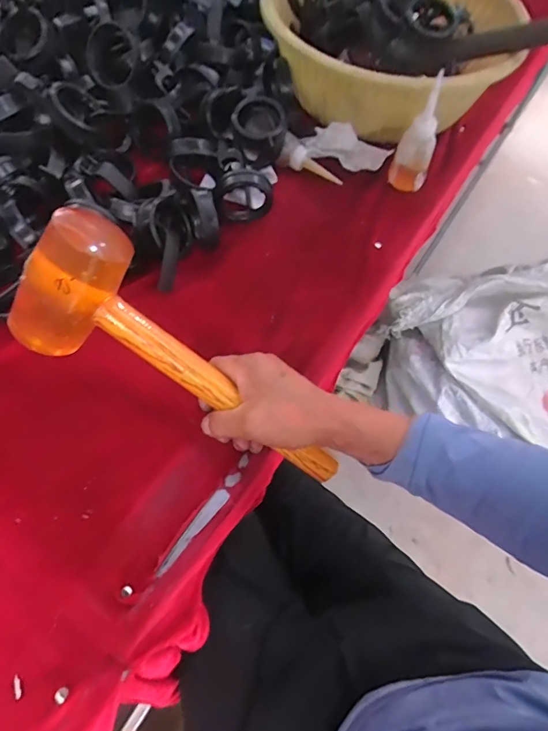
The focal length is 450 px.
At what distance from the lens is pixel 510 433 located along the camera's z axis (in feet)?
3.314

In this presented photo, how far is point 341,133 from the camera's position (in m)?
0.631

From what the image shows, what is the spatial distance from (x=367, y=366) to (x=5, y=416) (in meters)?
0.821

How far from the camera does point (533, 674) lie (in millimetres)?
438

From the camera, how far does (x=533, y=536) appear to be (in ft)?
1.105

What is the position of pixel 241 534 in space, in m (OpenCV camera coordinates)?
(-0.042, 0.219, 0.577)

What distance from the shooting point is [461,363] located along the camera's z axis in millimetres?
1030

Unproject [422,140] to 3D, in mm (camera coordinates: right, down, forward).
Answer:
(199, -301, 598)

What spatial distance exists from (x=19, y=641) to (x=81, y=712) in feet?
0.235

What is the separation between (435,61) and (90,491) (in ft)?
2.335

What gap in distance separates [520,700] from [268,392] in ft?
1.158

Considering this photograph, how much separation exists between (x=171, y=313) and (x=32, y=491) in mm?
233

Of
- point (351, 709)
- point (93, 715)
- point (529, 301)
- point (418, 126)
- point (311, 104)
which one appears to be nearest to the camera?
point (93, 715)

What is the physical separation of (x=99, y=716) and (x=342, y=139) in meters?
0.698

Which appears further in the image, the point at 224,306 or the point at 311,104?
the point at 311,104

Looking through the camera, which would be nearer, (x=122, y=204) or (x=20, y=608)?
(x=20, y=608)

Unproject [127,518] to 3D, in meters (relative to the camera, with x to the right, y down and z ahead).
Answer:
(-0.130, 0.136, 0.398)

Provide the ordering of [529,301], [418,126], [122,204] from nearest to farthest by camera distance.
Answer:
1. [122,204]
2. [418,126]
3. [529,301]

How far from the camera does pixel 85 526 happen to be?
0.393 meters

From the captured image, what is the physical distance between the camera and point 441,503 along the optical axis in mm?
368

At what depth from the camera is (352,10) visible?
69.7 cm

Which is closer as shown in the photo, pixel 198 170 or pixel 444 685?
pixel 444 685

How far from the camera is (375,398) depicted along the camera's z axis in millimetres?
1176
